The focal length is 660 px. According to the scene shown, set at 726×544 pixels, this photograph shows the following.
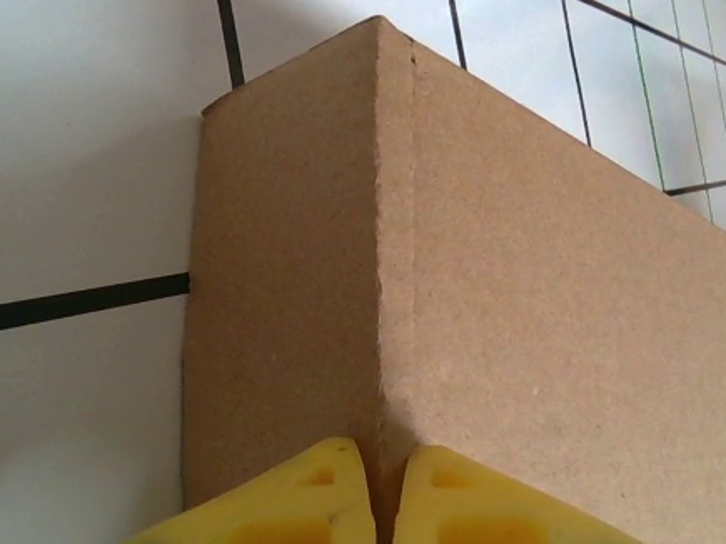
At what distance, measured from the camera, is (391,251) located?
9.8cm

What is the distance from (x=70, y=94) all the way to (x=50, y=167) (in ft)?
0.047

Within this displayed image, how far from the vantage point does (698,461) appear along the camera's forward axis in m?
0.181

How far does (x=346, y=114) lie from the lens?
105mm

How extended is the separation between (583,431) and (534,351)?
24 mm

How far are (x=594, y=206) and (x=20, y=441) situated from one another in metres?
0.126

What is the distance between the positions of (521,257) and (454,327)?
0.086 ft

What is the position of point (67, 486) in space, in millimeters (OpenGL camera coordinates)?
(-48, -35, -108)

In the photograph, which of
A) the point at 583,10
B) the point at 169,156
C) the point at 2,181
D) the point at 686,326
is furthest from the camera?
the point at 583,10

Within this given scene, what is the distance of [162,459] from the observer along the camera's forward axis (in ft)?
0.398

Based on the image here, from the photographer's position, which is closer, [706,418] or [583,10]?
[706,418]

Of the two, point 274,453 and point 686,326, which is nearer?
point 274,453

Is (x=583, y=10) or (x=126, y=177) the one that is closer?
(x=126, y=177)

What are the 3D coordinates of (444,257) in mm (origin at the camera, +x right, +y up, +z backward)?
(13, 2, -109)

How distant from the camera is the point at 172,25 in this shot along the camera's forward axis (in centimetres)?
13.2

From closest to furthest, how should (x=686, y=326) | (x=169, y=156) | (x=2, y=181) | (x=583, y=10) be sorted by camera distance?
(x=2, y=181) < (x=169, y=156) < (x=686, y=326) < (x=583, y=10)

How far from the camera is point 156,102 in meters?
0.127

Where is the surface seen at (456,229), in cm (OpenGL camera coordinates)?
(1.6, 0.7, -11.2)

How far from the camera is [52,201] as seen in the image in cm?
11.0

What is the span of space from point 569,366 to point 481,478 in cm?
6.0

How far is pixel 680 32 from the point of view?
45.0 centimetres

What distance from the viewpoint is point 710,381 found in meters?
0.196

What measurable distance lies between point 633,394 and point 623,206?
0.047 metres
